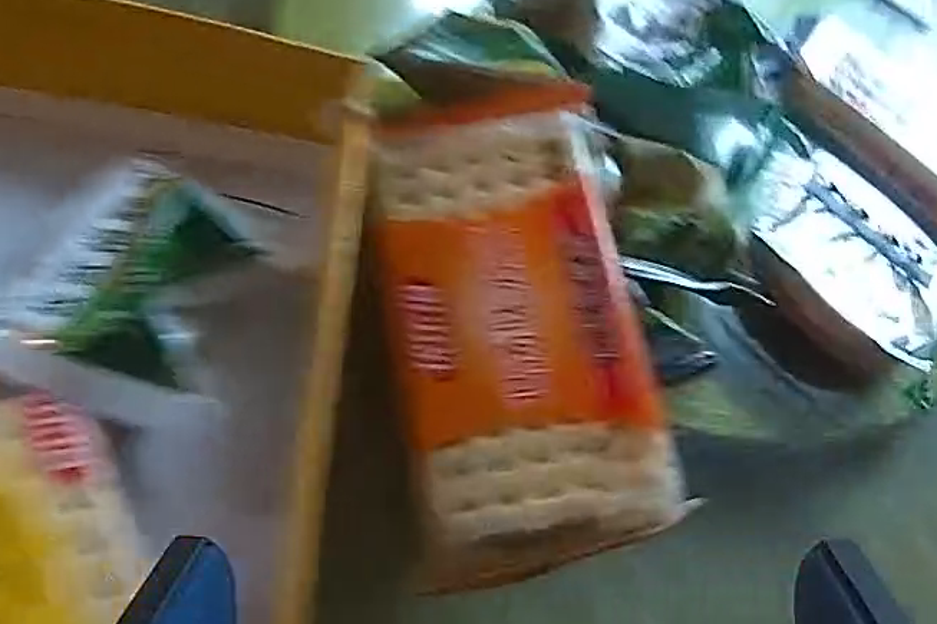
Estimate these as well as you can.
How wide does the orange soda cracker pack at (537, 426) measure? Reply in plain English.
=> A gripper closing on the orange soda cracker pack at (537, 426) needs an opening of about 0.056 m.
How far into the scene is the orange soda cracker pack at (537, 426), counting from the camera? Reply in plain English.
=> The range from the camera to the orange soda cracker pack at (537, 426) is 0.198 m.
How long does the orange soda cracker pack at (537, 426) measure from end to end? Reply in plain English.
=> Lengthwise, the orange soda cracker pack at (537, 426) comes in at around 0.118 m.
